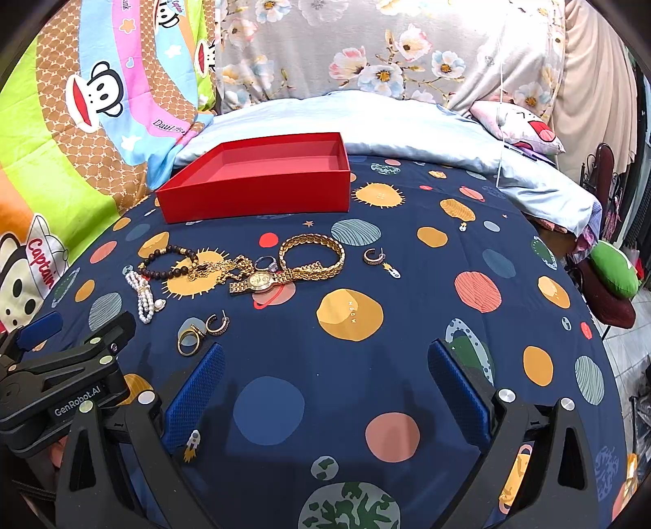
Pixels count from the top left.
- Estimate depth: the point at (253,90). Tell me briefly.
- The camera is 38.5 inches from the point at (253,90).
- How far apart, point to point, are the point at (253,90) and the point at (256,320)? Tell me briefly.
- Roughly 50.6 inches in a straight line.
- Which is closer: the point at (407,164), the point at (356,280)? Tell me briefly.
- The point at (356,280) is closer to the camera.
- Judge whether the point at (138,335) lies more than 10 inches away from the camera. (Y/N)
- N
